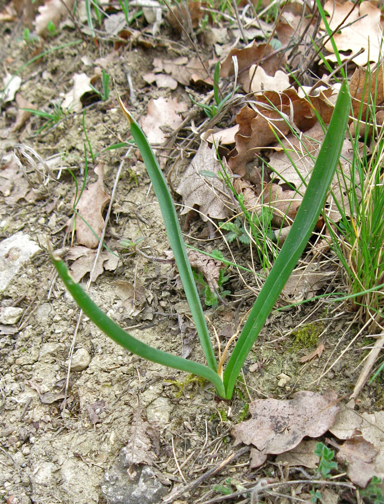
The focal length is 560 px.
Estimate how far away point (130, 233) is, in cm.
42.5
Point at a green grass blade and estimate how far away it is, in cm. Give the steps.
Position in the image: (294, 238)
Edge pixels: (227, 397), (346, 83)
Size in the image = √((346 − 227)² + (397 − 83)²) = 336 px
Physical size ≈ 16.6 cm
Distance from the camera = focal length × physical size ÷ size in the image = 560 × 16.6 ÷ 336 = 27.7 cm
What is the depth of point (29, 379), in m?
0.36
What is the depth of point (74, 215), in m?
0.43
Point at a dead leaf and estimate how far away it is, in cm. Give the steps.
Position in the image: (286, 421)
Edge pixels: (235, 438), (337, 405)
Size in the image = √((337 − 235)² + (438 − 405)²) = 107 px
Physical size ≈ 5.9 cm
Distance from the camera = focal length × physical size ÷ size in the image = 560 × 5.9 ÷ 107 = 30.9 cm
